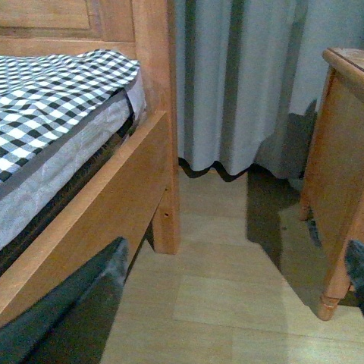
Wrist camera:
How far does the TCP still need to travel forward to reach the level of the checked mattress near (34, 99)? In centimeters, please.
22.6 cm.

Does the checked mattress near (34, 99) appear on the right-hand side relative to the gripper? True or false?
False.

